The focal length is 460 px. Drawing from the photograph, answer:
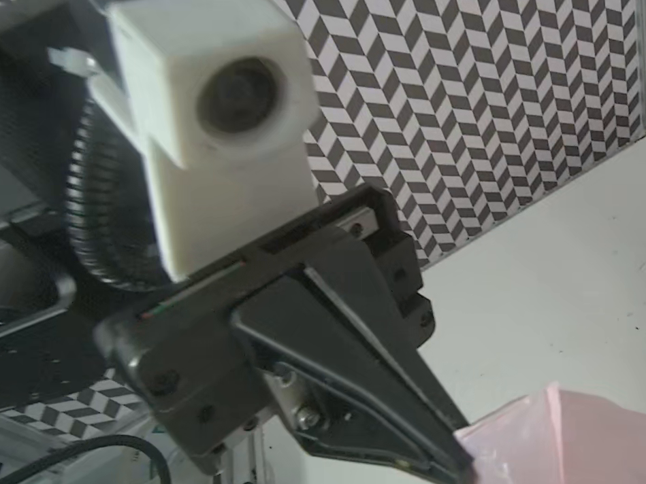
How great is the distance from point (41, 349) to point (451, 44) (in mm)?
498

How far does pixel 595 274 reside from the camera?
1.656ft

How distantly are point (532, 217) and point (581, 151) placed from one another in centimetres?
16.1

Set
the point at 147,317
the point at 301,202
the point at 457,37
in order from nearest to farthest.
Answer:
the point at 147,317, the point at 301,202, the point at 457,37

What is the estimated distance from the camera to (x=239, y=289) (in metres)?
0.15

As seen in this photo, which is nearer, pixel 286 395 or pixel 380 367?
pixel 380 367

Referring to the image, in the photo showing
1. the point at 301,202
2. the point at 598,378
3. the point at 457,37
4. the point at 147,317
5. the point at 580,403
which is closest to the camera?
the point at 580,403

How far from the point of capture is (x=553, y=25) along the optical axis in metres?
0.56

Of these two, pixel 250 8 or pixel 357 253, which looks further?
pixel 357 253

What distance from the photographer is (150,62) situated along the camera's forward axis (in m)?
0.11

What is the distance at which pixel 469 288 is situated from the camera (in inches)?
23.85

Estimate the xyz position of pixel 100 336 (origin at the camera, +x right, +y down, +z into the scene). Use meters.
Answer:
(-0.059, 0.027, 0.164)

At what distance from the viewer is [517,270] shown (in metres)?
0.58

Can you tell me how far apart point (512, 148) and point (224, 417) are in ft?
1.99

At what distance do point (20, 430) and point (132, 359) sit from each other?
746mm

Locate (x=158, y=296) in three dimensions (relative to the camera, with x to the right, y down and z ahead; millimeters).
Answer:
(-45, 16, 165)

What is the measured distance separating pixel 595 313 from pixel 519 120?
299mm

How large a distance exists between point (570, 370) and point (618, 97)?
17.24 inches

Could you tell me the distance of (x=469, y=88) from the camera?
0.60m

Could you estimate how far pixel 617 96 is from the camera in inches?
24.41

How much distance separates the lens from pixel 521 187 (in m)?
0.69

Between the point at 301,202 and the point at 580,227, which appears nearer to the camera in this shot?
the point at 301,202

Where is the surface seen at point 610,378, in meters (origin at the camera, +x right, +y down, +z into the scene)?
(0.298, 0.139, 0.415)
